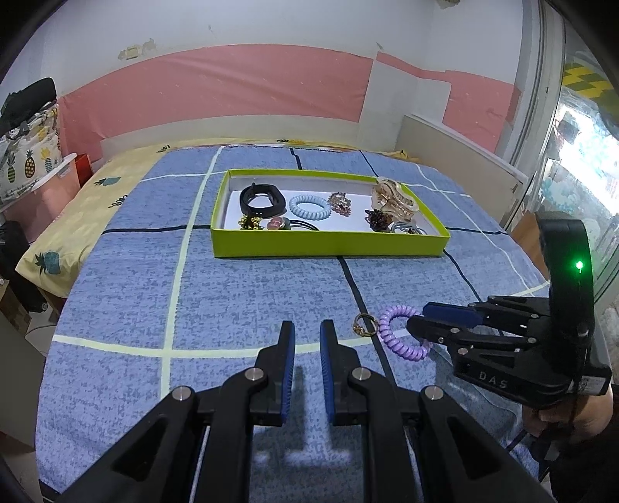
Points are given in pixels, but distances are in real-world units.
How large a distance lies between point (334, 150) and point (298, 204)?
0.29 m

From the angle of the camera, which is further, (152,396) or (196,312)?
(196,312)

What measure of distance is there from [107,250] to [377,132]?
5.154 ft

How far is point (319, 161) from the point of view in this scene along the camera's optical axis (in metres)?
0.44

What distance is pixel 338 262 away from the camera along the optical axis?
0.786ft

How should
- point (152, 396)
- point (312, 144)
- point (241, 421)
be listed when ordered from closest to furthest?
point (241, 421), point (152, 396), point (312, 144)

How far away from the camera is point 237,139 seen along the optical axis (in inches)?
48.94

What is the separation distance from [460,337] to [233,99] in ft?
4.82

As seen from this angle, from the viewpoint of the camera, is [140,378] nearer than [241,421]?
No

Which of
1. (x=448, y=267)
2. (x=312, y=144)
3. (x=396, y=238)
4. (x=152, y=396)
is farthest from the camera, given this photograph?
(x=312, y=144)

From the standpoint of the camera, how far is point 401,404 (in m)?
0.07

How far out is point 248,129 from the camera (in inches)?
48.23

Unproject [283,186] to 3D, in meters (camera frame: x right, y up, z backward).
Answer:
(-0.033, 0.117, -0.333)

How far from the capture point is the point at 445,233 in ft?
0.88

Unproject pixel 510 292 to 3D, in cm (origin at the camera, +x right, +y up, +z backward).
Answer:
(29.8, -3.8, -25.1)

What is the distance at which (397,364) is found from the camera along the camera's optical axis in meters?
0.16

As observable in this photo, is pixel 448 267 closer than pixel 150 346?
No

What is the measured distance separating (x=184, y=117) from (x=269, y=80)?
0.54 m

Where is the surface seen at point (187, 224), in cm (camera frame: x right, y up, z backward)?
(-14.0, 4.9, -25.3)

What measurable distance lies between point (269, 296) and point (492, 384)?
0.581 ft

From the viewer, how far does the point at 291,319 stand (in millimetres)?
184

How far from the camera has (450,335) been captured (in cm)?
14.0

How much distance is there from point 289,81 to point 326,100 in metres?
0.25
